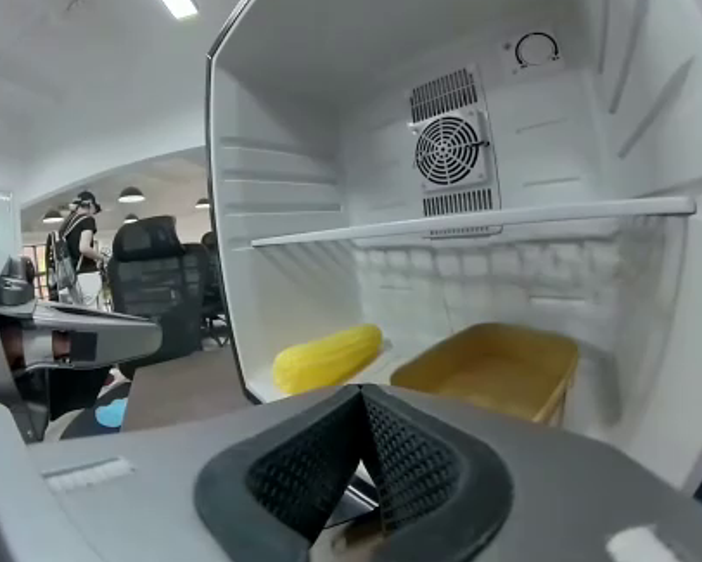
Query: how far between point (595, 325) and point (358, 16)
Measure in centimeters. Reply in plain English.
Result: In the real scene, point (595, 325) and point (358, 16) are separated by 40.2 cm, point to point.
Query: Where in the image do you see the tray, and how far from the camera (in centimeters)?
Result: (493, 370), 25.5 cm
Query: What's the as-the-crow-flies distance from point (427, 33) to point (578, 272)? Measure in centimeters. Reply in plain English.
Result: As the crow flies, point (427, 33) to point (578, 272) is 31.4 cm.
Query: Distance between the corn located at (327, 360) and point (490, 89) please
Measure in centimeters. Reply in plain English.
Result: A straight line from the corn located at (327, 360) to point (490, 89) would be 35.2 cm long.
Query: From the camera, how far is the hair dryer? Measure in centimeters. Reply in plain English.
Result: No hair dryer in view, so I can't say.
